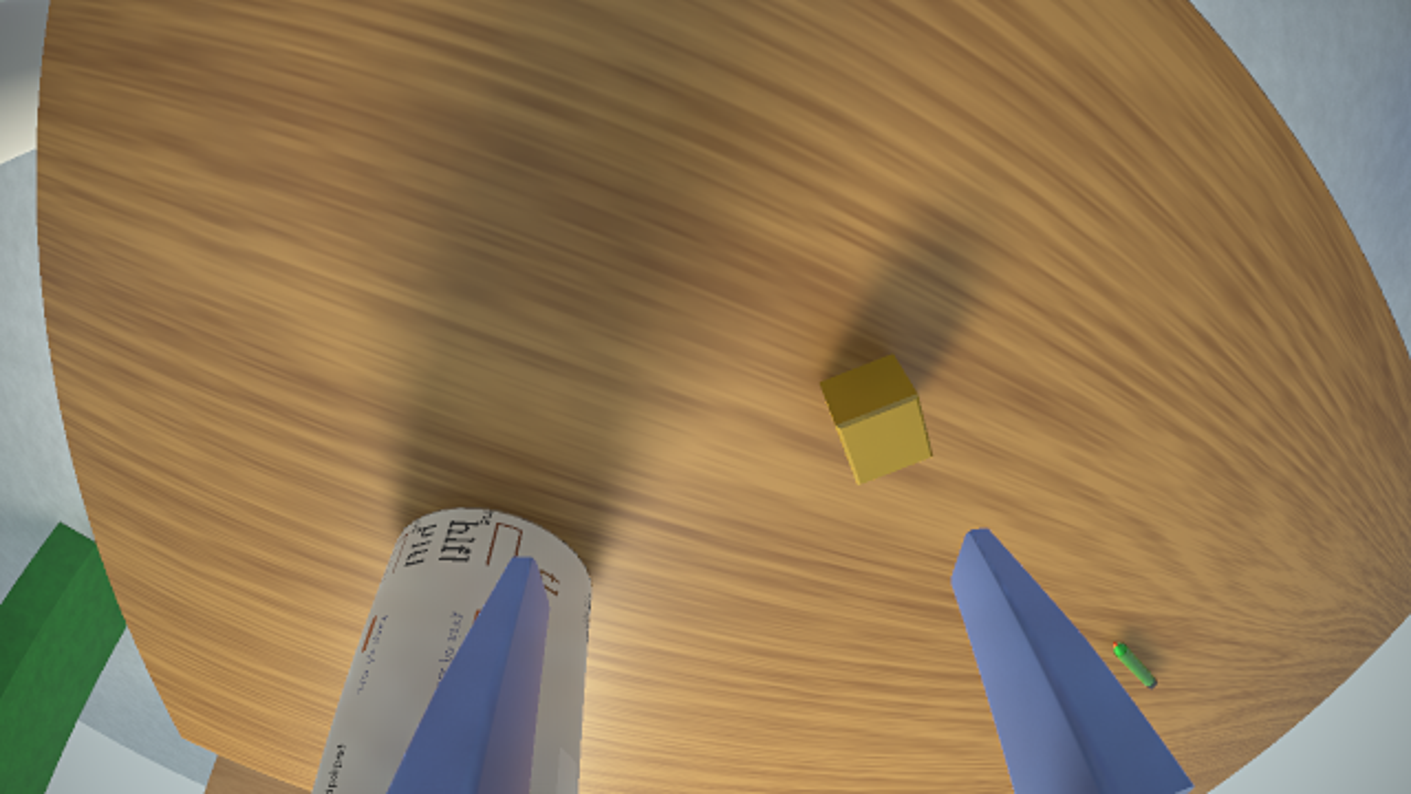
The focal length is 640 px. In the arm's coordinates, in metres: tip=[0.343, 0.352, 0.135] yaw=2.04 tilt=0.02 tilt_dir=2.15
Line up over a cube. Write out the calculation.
Cube: pixel (878, 417)
Where the gripper would land: (725, 387)
Gap right in the picture ≈ 0.038 m
Gap up in the picture ≈ 0.003 m
Picture right, in the arm's axes = (cos(yaw), sin(yaw)) = (cos(2.04), sin(2.04)) = (-0.452, 0.892)
Picture up, in the arm's axes = (-sin(yaw), cos(yaw)) = (-0.892, -0.452)
Move = gap right * picture right + gap up * picture up = 0.038 * (-0.452, 0.892) + 0.003 * (-0.892, -0.452) = (-0.020, 0.033) m
Goal = tip + move = (0.343, 0.352) + (-0.020, 0.033) = (0.323, 0.385) m
Distance to move = sqrt((-0.020)^2 + 0.033^2) = 0.039 m
Lined up before moving (within 0.02 m)? 0.039 >= 0.02, so no
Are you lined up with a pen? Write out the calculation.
Pen: pixel (1134, 664)
Where the gripper would land: (725, 387)
Gap right in the picture ≈ 0.239 m
Gap up in the picture ≈ -0.203 m
Picture right, in the arm's axes = (cos(yaw), sin(yaw)) = (cos(2.04), sin(2.04)) = (-0.452, 0.892)
Picture up, in the arm's axes = (-sin(yaw), cos(yaw)) = (-0.892, -0.452)
Move = gap right * picture right + gap up * picture up = 0.239 * (-0.452, 0.892) + (-0.203) * (-0.892, -0.452) = (0.073, 0.305) m
Goal = tip + move = (0.343, 0.352) + (0.073, 0.305) = (0.416, 0.657) m
Distance to move = sqrt(0.073^2 + 0.305^2) = 0.314 m
Lined up (within 0.02 m)? 0.314 >= 0.02, so no
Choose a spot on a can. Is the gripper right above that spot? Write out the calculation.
Can: pixel (428, 634)
Where the gripper would land: (725, 387)
Gap right in the picture ≈ -0.083 m
Gap up in the picture ≈ -0.036 m
Picture right, in the arm's axes = (cos(yaw), sin(yaw)) = (cos(2.04), sin(2.04)) = (-0.452, 0.892)
Picture up, in the arm's axes = (-sin(yaw), cos(yaw)) = (-0.892, -0.452)
Move = gap right * picture right + gap up * picture up = -0.083 * (-0.452, 0.892) + (-0.036) * (-0.892, -0.452) = (0.070, -0.058) m
Goal = tip + move = (0.343, 0.352) + (0.070, -0.058) = (0.413, 0.294) m
Distance to move = sqrt(0.070^2 + (-0.058)^2) = 0.091 m
Lined up (within 0.02 m)? 0.091 >= 0.02, so no
